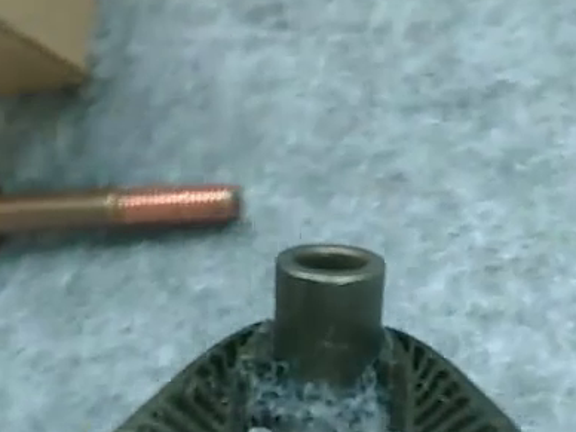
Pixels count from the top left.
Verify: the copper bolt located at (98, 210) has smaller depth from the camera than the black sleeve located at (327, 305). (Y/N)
N

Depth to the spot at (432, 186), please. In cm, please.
15.4 centimetres

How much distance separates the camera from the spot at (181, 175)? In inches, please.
6.8 inches

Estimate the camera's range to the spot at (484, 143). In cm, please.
15.1 centimetres

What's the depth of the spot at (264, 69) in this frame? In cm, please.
16.9 centimetres

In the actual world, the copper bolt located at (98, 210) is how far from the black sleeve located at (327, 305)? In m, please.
0.085 metres

